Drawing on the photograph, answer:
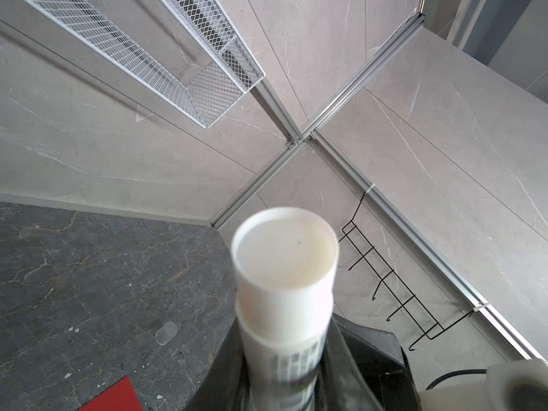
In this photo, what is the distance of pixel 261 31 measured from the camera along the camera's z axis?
0.442m

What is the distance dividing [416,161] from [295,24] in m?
0.484

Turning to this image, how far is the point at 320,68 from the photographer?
0.617 metres

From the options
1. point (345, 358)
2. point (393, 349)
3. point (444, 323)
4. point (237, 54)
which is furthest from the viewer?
point (444, 323)

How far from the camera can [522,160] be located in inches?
21.93

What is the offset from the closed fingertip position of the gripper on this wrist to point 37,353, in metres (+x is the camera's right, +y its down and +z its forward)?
(-0.280, 0.116, 0.194)

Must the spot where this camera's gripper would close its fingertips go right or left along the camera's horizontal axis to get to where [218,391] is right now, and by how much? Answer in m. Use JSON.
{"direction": "left", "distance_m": 0.018}

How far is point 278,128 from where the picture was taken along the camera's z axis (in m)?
0.711

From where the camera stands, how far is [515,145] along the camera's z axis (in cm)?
56.6

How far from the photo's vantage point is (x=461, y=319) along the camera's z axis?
565 mm

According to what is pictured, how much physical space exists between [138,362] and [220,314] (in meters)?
0.215

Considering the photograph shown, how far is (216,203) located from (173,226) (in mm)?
183

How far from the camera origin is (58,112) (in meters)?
0.353

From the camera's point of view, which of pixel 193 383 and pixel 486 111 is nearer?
pixel 193 383

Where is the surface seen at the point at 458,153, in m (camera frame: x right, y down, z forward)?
(0.521, -0.136, 0.616)

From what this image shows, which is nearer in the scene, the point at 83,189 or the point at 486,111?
the point at 83,189

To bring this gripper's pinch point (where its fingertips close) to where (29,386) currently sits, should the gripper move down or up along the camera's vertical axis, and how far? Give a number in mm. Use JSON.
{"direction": "down", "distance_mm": 136}

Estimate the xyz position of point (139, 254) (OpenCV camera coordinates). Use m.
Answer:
(-0.281, 0.095, 0.498)

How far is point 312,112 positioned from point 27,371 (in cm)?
77.6

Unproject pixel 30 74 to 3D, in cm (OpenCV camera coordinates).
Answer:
(-31.6, -16.0, 30.6)

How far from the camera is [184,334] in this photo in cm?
45.8

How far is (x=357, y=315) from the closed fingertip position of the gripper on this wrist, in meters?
0.665

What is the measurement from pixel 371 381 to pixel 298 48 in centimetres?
58.6

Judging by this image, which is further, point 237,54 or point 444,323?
point 444,323

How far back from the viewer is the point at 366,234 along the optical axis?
0.682m

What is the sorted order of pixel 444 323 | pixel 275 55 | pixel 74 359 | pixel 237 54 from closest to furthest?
pixel 74 359
pixel 237 54
pixel 275 55
pixel 444 323

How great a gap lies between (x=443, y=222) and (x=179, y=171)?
714 mm
